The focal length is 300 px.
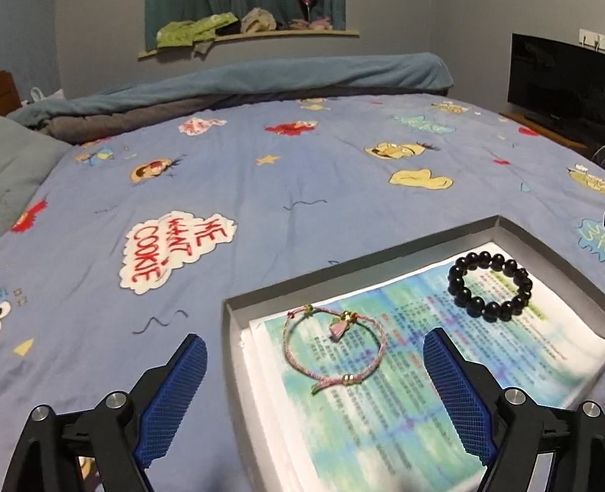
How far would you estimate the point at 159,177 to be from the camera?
1.731ft

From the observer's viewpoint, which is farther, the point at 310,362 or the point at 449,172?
the point at 449,172

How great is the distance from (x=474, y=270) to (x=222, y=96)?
1008 millimetres

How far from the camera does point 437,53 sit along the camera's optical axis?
1956mm

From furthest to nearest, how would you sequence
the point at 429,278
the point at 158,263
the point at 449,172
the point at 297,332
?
the point at 449,172, the point at 158,263, the point at 429,278, the point at 297,332

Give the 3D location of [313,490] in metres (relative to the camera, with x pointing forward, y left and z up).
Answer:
(0.131, -0.004, -0.138)

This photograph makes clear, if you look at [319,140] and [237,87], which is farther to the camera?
[237,87]

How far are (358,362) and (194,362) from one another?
5.45 inches

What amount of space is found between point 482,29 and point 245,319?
2315 mm

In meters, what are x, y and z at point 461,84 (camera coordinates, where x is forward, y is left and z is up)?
(1.814, -1.166, 1.219)

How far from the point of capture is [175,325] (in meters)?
0.245

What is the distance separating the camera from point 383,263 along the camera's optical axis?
0.260 metres

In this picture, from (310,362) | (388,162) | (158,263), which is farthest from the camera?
(388,162)

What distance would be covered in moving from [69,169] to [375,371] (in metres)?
0.849

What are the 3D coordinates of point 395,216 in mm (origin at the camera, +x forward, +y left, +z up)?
(354, -112, 36)

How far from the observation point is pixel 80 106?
829mm

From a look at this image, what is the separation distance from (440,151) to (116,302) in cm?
59.5

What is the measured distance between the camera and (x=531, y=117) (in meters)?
1.219

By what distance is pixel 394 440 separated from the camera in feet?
0.498

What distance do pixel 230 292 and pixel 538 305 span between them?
28.9cm

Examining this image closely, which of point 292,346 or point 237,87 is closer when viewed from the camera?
point 292,346

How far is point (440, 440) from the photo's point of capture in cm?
14.6

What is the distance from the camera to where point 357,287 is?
0.260 meters
